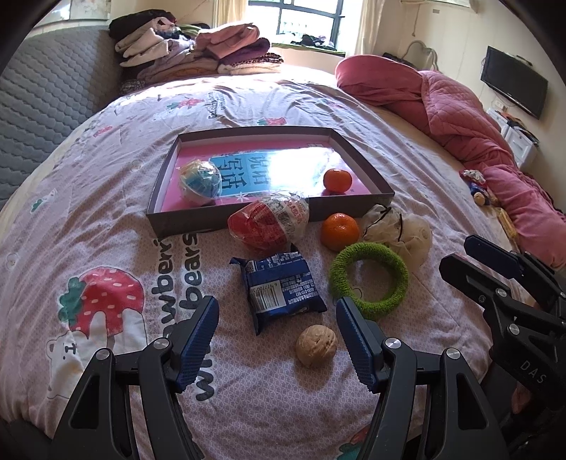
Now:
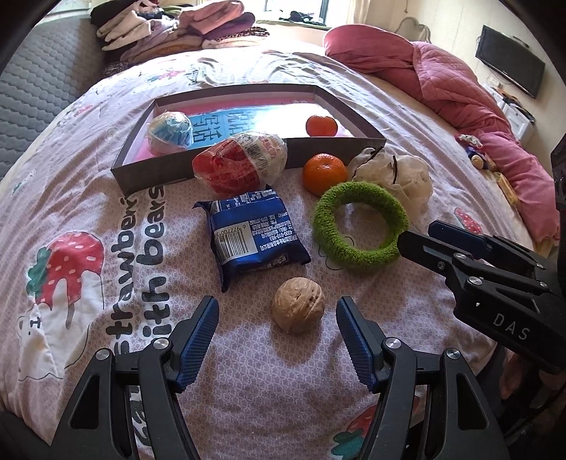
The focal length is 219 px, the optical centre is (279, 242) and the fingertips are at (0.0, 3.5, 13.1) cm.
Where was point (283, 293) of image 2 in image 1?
[305, 338]
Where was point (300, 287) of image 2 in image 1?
[319, 334]
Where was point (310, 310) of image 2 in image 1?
[326, 351]
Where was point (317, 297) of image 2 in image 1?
[332, 341]
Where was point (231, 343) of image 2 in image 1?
[263, 375]
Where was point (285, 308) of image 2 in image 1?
[307, 349]
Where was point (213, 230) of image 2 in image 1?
[249, 286]
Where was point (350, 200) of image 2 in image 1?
[361, 258]
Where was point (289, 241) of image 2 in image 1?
[311, 297]
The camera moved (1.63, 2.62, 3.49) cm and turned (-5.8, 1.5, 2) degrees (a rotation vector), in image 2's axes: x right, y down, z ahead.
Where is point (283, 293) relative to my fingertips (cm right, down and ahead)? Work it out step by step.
In image 1: (305, 338)
Lens distortion: too large to triangulate
Estimated depth ≈ 12.9 cm
Right of the camera = (x - centre x) × depth / focal length = (283 - 279) × 12.9 / 219 = 0.2 cm
Down from the camera = (y - centre y) × depth / focal length = (293 - 242) × 12.9 / 219 = 3.0 cm
From the fingertips = (right, down, depth) - fingertips = (0.2, 3.0, 12.9) - (0.0, 3.5, 13.1) = (0.2, -0.5, -0.2) cm
Between the fingers? yes
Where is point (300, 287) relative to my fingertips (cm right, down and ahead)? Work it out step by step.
In image 1: (319, 334)
Lens distortion: too large to triangulate
Estimated depth ≈ 12.8 cm
Right of the camera = (x - centre x) × depth / focal length = (300 - 279) × 12.8 / 219 = 1.2 cm
Down from the camera = (y - centre y) × depth / focal length = (287 - 242) × 12.8 / 219 = 2.6 cm
From the fingertips = (right, down, depth) - fingertips = (1.2, 2.6, 12.8) - (0.0, 3.5, 13.1) = (1.2, -0.9, -0.3) cm
Between the fingers? yes
